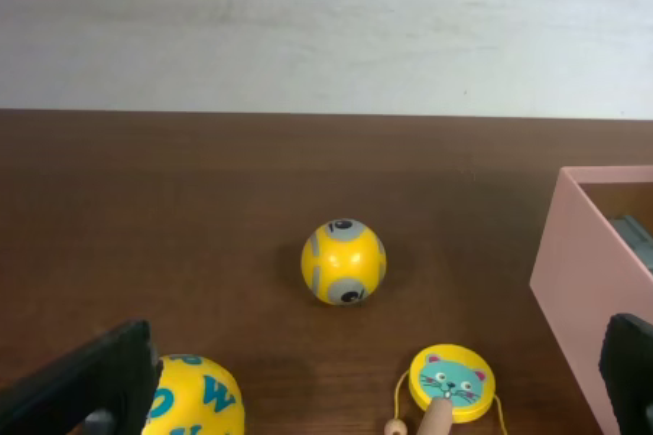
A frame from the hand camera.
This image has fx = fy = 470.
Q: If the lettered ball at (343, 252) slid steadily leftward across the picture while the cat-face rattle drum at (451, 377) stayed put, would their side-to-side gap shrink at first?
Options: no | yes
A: no
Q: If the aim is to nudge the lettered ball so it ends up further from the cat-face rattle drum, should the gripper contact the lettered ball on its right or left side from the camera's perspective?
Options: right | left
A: right
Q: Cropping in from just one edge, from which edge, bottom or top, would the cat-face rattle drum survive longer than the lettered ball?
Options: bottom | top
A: top
